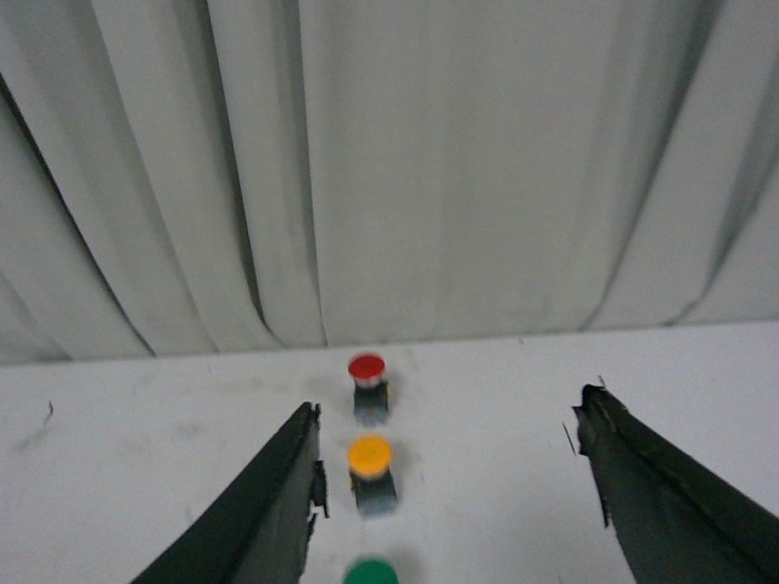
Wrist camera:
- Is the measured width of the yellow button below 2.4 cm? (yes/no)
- no
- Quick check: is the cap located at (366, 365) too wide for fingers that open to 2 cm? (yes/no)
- yes
